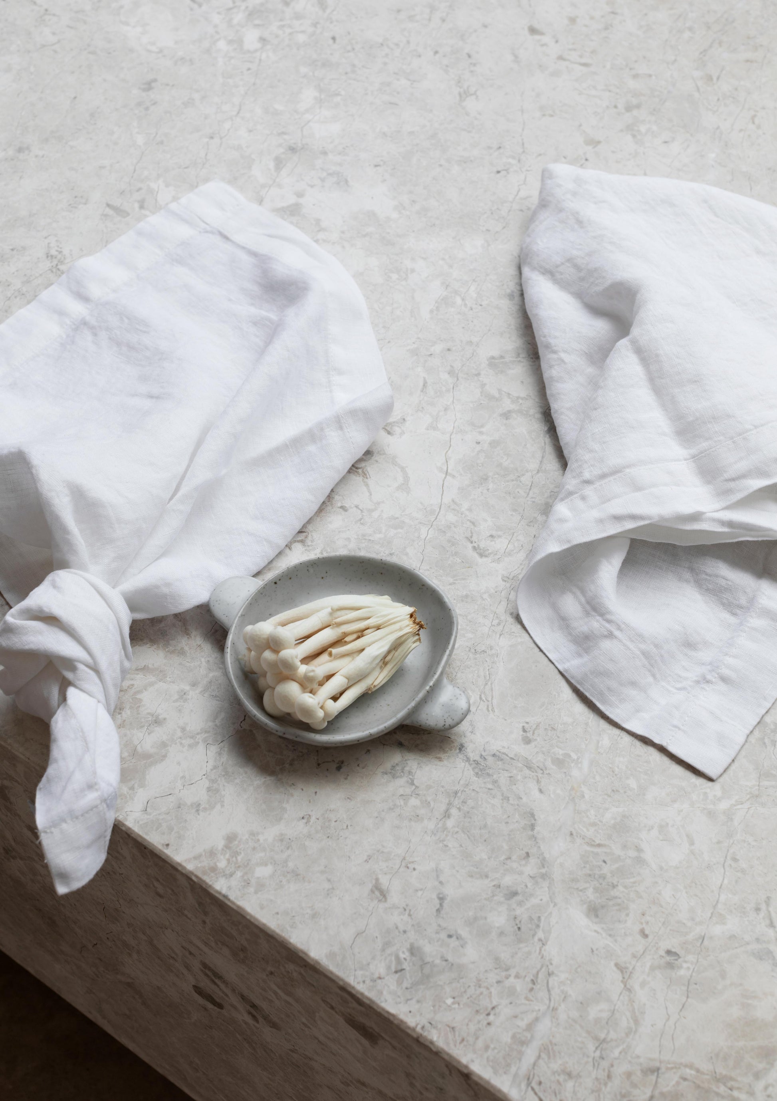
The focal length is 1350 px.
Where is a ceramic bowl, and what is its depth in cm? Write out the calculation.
Pixel: (371, 709)
Edge pixels: (213, 592), (468, 698)
Span in the image = sqrt((468 - 213)^2 + (698 - 592)^2) = 276 px
Real span: about 14.8 cm
Depth = focal length * real span / span in the image = 1350 * 14.8 / 276 = 72.4 cm
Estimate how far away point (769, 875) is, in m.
0.675
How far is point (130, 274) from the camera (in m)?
0.873
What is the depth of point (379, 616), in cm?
69.3
